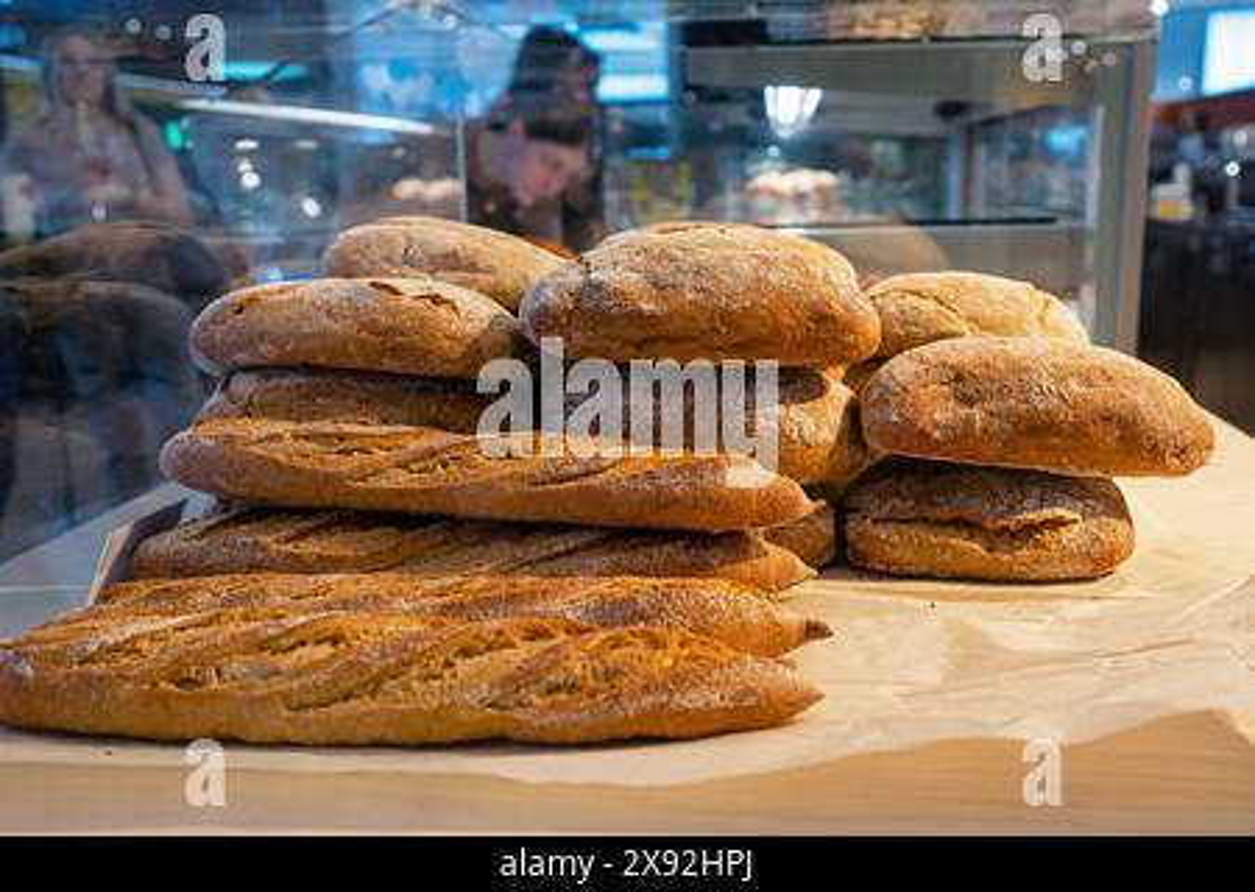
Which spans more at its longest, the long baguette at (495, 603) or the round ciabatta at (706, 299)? The long baguette.
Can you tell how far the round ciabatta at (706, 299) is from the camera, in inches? About 47.5 inches.
